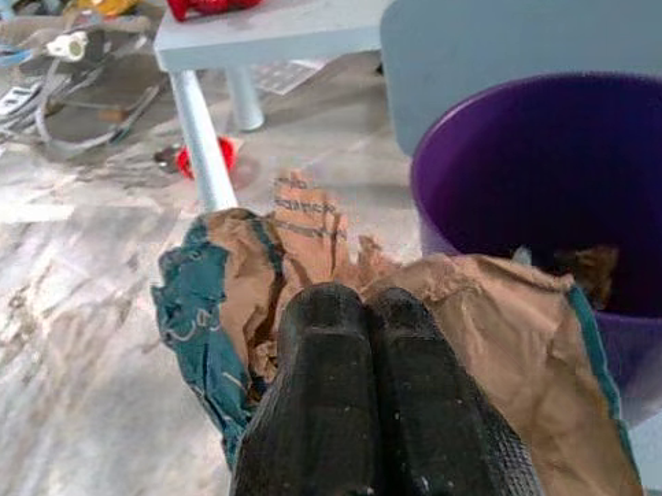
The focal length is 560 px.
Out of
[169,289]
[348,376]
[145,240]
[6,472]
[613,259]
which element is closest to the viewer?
[348,376]

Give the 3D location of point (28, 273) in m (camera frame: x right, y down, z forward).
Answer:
(-0.709, 0.060, 1.274)

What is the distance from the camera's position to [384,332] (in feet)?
0.259

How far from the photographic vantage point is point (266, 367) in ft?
0.367

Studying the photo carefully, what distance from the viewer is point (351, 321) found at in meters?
0.081

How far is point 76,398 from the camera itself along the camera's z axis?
3.367ft

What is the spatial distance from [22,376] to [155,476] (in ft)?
1.245

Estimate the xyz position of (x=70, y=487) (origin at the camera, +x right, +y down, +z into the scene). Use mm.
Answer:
(-440, 404, 910)

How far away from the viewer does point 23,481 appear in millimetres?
923

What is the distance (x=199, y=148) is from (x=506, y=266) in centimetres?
104.8

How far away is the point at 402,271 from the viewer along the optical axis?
0.123 meters

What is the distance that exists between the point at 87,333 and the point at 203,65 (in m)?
0.593

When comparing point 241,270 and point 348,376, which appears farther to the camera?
point 241,270

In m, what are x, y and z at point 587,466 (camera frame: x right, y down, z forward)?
(0.044, 0.037, 0.094)

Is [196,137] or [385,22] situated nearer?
[385,22]

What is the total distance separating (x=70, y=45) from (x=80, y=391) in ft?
3.055

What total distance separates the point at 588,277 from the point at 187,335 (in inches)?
21.68

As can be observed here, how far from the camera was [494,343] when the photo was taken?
0.361 feet

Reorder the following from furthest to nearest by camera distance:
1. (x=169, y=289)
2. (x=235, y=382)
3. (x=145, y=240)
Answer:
1. (x=145, y=240)
2. (x=169, y=289)
3. (x=235, y=382)

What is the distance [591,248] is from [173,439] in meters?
0.738

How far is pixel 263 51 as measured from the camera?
950 mm

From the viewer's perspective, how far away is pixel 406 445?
5.9 cm

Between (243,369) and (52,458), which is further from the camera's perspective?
(52,458)
